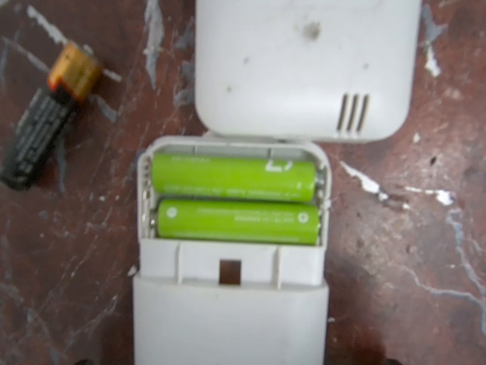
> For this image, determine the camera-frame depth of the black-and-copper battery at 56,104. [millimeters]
80 millimeters
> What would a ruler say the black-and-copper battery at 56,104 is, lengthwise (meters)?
0.042 meters
